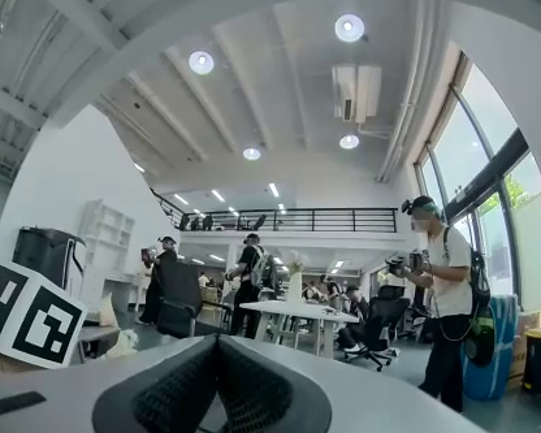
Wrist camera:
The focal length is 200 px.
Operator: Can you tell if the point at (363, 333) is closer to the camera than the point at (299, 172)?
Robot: yep
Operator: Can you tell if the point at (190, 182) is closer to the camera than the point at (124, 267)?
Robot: nope
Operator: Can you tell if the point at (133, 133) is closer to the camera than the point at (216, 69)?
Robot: nope
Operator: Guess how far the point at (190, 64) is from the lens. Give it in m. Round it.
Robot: 3.2 m
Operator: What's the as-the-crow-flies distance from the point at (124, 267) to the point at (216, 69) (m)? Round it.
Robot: 4.9 m
